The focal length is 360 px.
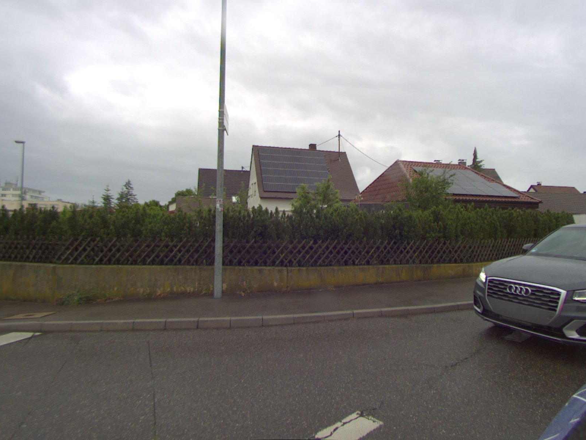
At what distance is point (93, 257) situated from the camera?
803cm

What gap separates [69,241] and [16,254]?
1739 mm

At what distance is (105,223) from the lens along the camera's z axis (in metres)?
8.14

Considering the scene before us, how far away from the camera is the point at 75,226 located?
26.2 feet

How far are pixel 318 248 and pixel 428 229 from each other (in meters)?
3.10

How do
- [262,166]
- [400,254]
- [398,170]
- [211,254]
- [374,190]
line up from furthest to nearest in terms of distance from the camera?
[262,166] > [374,190] > [398,170] > [400,254] > [211,254]

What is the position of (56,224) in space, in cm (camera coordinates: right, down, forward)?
(-546, 11, 839)

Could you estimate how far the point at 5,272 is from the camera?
825 centimetres

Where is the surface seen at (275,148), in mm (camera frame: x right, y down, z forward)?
(-1580, -6413, 33764)

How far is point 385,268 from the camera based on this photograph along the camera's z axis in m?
8.50

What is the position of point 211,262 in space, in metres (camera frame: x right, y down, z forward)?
(-1.75, 0.88, 7.87)

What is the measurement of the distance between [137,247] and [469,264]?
797 centimetres

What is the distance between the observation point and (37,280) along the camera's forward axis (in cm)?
791

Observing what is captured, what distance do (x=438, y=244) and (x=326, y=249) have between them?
3.04m

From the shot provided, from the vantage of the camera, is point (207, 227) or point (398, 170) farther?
point (398, 170)

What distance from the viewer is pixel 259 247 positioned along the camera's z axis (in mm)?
8327

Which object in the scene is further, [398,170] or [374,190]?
[374,190]

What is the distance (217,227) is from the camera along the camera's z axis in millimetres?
7310

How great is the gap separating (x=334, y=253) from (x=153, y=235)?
4.09m

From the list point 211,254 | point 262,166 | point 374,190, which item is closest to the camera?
point 211,254

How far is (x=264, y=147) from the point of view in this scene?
110ft

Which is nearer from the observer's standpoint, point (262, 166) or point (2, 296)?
point (2, 296)

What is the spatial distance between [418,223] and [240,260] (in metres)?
4.34
